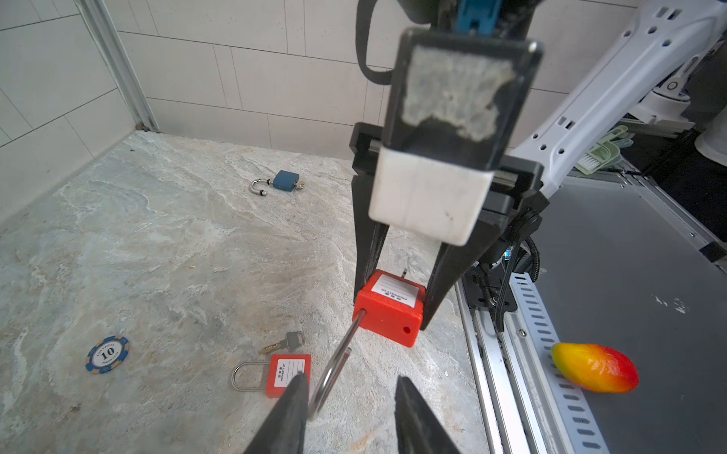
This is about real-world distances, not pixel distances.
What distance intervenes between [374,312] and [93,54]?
2.532 feet

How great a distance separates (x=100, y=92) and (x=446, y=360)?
2.706 ft

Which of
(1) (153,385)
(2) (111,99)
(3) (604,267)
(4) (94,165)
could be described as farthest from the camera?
(2) (111,99)

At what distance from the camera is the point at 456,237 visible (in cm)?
7.1

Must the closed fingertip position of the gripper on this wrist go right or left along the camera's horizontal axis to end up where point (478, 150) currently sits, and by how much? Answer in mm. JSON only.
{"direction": "right", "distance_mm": 31}

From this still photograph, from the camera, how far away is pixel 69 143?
501mm

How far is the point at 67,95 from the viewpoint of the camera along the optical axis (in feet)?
1.603

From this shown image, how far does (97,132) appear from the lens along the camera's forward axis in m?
0.549

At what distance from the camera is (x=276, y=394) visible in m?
0.270

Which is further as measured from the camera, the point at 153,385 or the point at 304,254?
the point at 304,254

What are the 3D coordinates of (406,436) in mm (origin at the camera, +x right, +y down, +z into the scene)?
(17, 56, 78)

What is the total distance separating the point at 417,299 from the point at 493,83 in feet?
0.391

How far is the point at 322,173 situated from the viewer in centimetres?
56.3

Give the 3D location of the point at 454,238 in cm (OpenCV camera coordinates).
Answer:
(2.9, -0.1, 7.1)

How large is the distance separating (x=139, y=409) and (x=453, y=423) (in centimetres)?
33.6

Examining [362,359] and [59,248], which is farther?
[59,248]

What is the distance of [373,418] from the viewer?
0.278 meters

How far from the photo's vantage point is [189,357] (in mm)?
301

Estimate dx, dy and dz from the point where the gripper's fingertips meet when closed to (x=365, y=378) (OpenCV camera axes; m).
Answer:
(0.018, 0.102, 0.209)

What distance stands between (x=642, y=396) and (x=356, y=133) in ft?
1.515

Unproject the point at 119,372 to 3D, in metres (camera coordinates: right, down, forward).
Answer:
(-0.259, 0.138, 0.283)

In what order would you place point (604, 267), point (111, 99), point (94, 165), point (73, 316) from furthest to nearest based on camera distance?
point (111, 99) > point (94, 165) > point (604, 267) > point (73, 316)

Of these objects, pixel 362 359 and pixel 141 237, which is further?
pixel 141 237

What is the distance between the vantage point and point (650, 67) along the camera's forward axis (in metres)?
0.251

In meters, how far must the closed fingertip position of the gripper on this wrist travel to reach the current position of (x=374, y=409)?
0.229

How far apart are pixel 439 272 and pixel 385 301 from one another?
3.5 cm

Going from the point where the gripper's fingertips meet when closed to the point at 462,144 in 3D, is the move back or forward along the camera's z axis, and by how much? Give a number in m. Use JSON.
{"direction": "back", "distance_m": 0.034}
